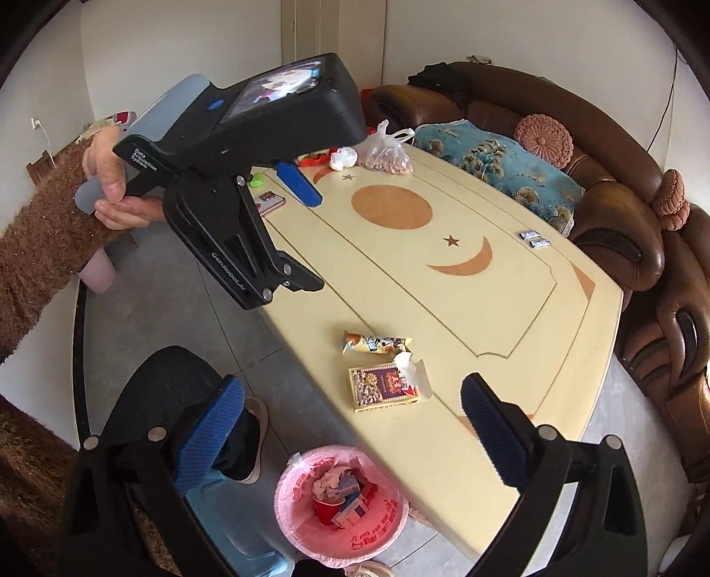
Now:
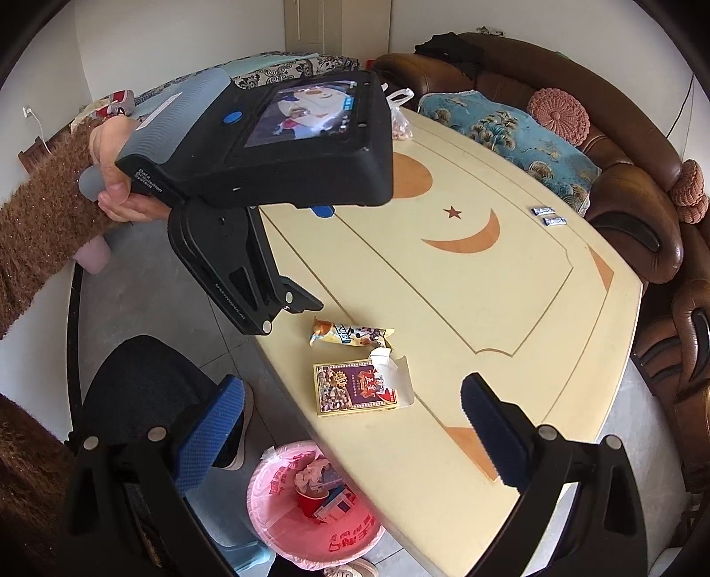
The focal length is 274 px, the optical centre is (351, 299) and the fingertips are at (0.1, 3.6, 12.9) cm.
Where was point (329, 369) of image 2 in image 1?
[362, 372]
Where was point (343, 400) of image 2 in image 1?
[375, 396]
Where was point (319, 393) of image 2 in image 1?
[355, 391]
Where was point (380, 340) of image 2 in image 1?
[401, 347]
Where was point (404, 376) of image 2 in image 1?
[422, 375]
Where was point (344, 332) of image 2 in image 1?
[372, 342]
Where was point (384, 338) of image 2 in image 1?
[404, 345]
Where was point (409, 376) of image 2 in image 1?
[426, 375]
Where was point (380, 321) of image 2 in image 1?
[398, 332]
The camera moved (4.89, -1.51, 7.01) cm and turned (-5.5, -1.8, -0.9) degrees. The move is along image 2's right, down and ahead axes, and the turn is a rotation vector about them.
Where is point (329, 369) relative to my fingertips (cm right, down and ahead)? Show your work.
Match in image 1: (362, 372)
Lens distortion: small
With the camera's turn undone = (362, 372) rotated by (5.5, 1.8, 0.9) degrees = (369, 345)
Shift in x = 369 - 329 = 40 px
Pixels from centre = 369 - 351 = 18 px
Depth = (focal length * move right - pixels from centre * move ahead) / shift = (274 * 4.89 - 18 * 7.01) / 40 = (1339.86 - 126.18) / 40 = 1213.68 / 40 = 30.3 cm
Right of the camera ≈ -2.4 cm
Down from the camera ≈ 7.9 cm
From the fingertips = (right, down, depth) - fingertips = (-2.4, 7.9, 30.3) - (0.1, 3.6, 12.9) = (-2.5, 4.3, 17.4) cm
If I closed now, would that point be between the fingertips? no
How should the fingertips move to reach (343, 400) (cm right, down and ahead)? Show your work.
Match in image 1: (375, 396)
Lens distortion: small
With the camera's turn undone = (375, 396) rotated by (5.5, 1.8, 0.9) degrees = (382, 368)
Shift in x = 382 - 343 = 39 px
Pixels from centre = 382 - 351 = 31 px
Depth = (focal length * move right - pixels from centre * move ahead) / shift = (274 * 4.89 - 31 * 7.01) / 39 = (1339.86 - 217.31) / 39 = 1122.55 / 39 = 28.8 cm
Right of the camera ≈ -0.9 cm
Down from the camera ≈ 11.1 cm
From the fingertips = (right, down, depth) - fingertips = (-0.9, 11.1, 28.8) - (0.1, 3.6, 12.9) = (-1.0, 7.5, 15.9) cm
If I closed now, would that point be between the fingertips? no
